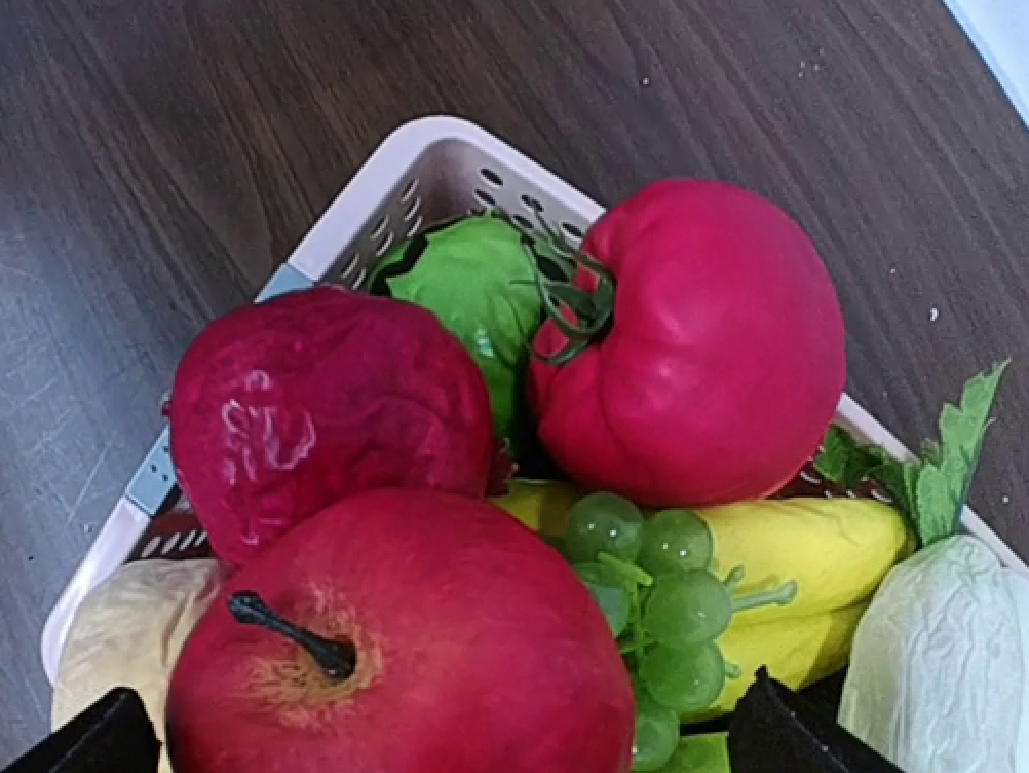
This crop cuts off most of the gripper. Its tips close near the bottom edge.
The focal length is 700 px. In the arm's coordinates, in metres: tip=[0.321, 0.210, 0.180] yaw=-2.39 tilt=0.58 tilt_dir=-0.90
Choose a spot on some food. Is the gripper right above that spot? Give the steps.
Food: at (380, 677)
Where the gripper would land: (442, 736)
Gap right in the picture: about -0.008 m
Gap up in the picture: about 0.013 m
Picture right, in the arm's axes = (cos(yaw), sin(yaw)) = (cos(-2.39), sin(-2.39)) = (-0.731, -0.683)
Picture up, in the arm's axes = (-sin(yaw), cos(yaw)) = (0.683, -0.731)
Move = gap right * picture right + gap up * picture up = -0.008 * (-0.731, -0.683) + 0.013 * (0.683, -0.731) = (0.015, -0.004) m
Target = tip + move = (0.321, 0.210) + (0.015, -0.004) = (0.336, 0.206) m
Length of the move = sqrt(0.015^2 + (-0.004)^2) = 0.016 m
Lined up (within 0.02 m)? 0.016 < 0.02, so yes
